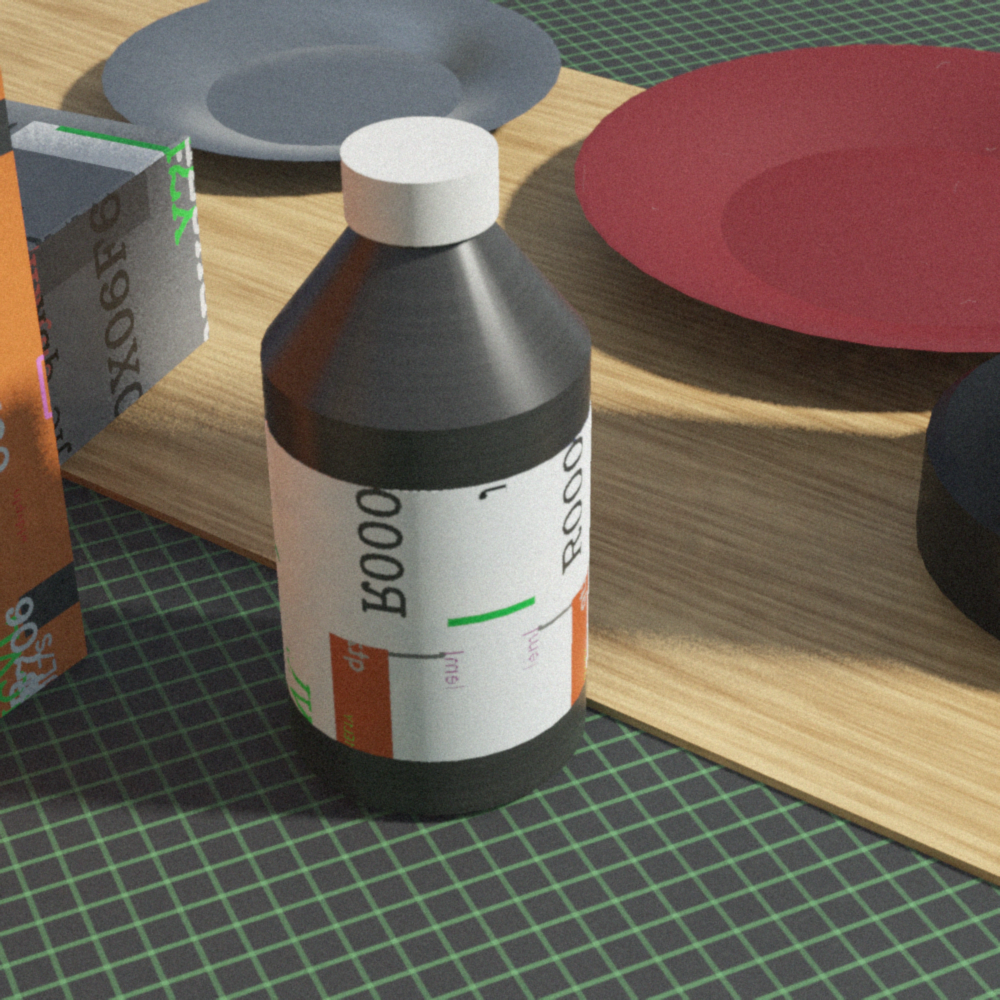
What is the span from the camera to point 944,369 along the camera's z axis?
24.17 inches

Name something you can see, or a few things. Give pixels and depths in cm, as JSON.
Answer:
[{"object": "bottle", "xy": [430, 487], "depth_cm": 41.4}]

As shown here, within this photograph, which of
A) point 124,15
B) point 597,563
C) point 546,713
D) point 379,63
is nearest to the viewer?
point 546,713

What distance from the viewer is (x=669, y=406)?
0.599 meters

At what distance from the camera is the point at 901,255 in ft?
2.177

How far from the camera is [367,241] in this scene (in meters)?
0.412

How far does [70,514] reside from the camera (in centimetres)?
56.2

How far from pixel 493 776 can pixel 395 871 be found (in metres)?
0.029

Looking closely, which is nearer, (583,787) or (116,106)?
(583,787)

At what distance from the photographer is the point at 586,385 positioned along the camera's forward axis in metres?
0.430

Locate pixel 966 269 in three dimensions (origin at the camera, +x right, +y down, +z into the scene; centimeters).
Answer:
(14.2, -7.0, 65.5)

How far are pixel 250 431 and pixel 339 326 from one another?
0.182 m

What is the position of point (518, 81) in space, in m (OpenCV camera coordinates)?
(0.006, -0.147, 0.758)

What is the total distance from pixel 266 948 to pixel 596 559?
14.8cm

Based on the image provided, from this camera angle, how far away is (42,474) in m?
0.477

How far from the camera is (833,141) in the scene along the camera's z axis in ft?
2.394

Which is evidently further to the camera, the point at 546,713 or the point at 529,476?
the point at 546,713

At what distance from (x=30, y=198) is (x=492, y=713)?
0.680 ft
